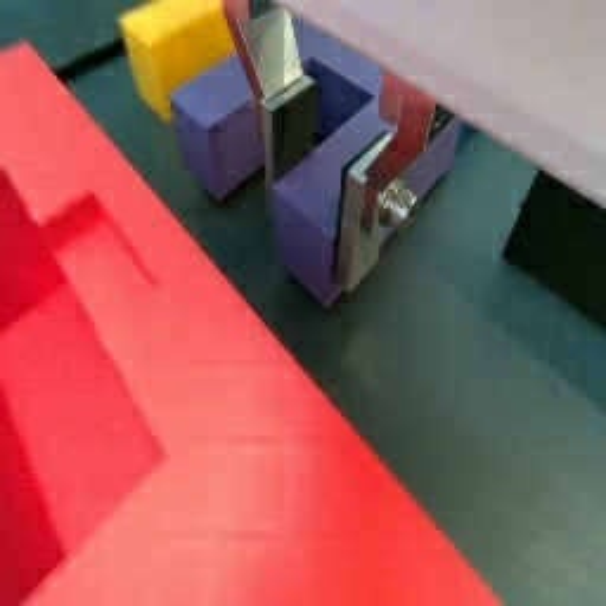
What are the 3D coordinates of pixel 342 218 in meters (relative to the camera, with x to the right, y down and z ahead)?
(0.016, -0.022, 0.126)

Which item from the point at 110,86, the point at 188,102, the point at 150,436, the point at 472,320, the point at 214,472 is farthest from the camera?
the point at 110,86

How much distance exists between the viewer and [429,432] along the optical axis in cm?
13.0

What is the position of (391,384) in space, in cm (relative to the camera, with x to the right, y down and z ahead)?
(3.6, 2.2, 13.9)

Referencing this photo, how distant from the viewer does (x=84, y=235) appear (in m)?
0.117

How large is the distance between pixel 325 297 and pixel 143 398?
8.3 centimetres

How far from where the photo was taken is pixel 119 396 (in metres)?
0.130

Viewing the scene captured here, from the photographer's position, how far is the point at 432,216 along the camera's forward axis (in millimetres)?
182

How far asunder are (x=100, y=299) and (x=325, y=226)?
0.075 m

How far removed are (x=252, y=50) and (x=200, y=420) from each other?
98 millimetres

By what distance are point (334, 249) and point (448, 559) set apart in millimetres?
89

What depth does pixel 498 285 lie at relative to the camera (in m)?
0.160

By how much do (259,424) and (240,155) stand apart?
13.5 centimetres

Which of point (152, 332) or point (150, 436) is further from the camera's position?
point (150, 436)

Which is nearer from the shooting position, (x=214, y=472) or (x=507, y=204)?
(x=214, y=472)

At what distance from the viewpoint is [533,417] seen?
0.430 ft

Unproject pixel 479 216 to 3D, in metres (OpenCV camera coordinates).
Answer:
(0.090, -0.033, 0.181)

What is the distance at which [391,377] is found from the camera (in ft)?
0.460

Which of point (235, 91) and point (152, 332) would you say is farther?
point (235, 91)

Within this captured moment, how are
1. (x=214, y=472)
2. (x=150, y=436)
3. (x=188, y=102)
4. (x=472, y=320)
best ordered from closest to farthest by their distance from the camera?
(x=214, y=472)
(x=150, y=436)
(x=472, y=320)
(x=188, y=102)

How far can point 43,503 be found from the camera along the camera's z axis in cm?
11.2

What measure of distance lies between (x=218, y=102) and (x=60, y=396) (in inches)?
4.56

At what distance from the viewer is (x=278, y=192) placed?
0.477 ft
